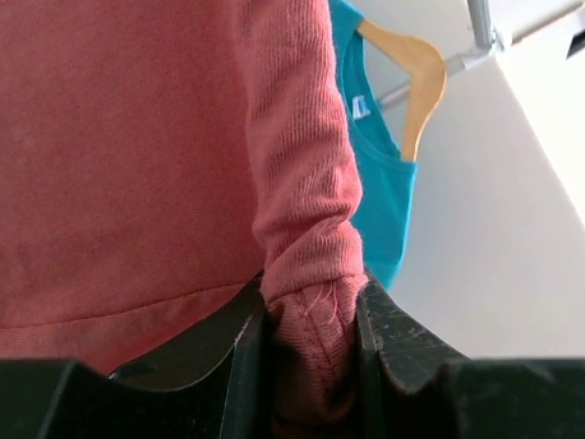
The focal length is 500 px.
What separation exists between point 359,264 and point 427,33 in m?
0.731

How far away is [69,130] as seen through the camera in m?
0.184

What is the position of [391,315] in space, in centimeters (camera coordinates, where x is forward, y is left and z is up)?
(9.8, -2.0, -1.9)

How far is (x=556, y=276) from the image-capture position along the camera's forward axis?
0.682m

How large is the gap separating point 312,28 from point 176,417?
0.099 meters

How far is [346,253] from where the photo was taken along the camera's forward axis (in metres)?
0.114

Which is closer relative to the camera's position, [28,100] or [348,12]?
[28,100]

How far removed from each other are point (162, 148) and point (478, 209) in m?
0.639

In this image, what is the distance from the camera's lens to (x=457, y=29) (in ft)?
2.412

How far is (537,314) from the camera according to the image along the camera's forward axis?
694mm

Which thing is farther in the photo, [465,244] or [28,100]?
[465,244]

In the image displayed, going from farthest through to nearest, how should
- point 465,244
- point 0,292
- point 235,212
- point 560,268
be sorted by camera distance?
point 465,244
point 560,268
point 0,292
point 235,212

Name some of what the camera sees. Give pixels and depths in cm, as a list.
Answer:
- t-shirt [116,97]: 18.0 cm

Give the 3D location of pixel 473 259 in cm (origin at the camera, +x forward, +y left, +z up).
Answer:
(73.2, -27.2, -6.0)

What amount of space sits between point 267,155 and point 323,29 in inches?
1.36

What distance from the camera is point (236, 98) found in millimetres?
169

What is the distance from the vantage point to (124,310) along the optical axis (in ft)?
0.591

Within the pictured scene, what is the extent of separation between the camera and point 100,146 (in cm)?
18.1
